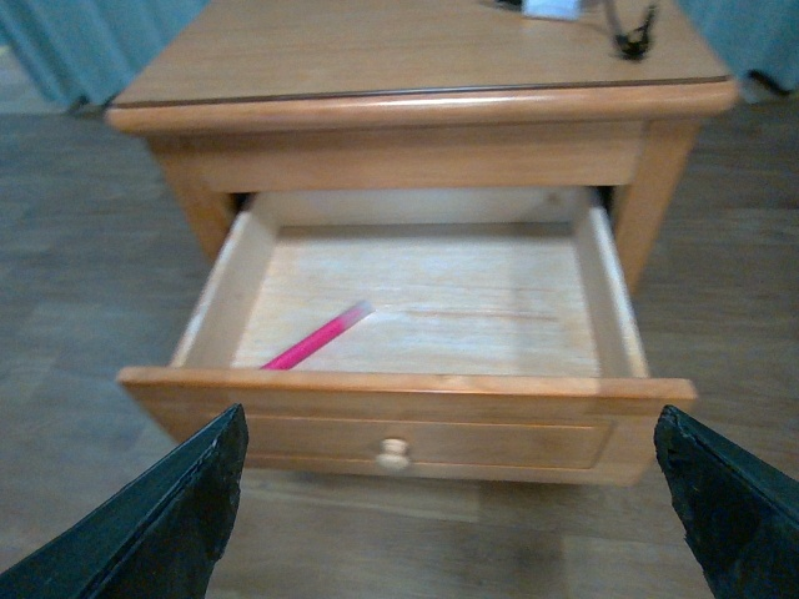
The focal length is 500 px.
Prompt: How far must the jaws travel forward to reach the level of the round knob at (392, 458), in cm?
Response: 18.4 centimetres forward.

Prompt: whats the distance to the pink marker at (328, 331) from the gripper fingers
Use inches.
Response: The gap is 14.7 inches.

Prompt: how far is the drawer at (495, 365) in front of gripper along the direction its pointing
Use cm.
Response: Around 27.6 centimetres to go.

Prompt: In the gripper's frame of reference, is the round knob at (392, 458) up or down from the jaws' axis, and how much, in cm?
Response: Go 21.1 centimetres down.

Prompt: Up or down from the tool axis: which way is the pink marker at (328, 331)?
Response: Move down.

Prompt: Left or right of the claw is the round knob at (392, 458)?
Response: Left for the round knob at (392, 458).

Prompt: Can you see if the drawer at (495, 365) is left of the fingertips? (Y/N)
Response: N

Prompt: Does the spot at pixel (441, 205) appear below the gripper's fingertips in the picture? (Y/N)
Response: N.

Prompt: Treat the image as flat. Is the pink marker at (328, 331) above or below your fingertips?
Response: In the image, the pink marker at (328, 331) is above the fingertips.

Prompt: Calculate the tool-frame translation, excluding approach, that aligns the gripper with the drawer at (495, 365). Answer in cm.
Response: It's 7.4 centimetres right and 19.4 centimetres down in the gripper's frame.

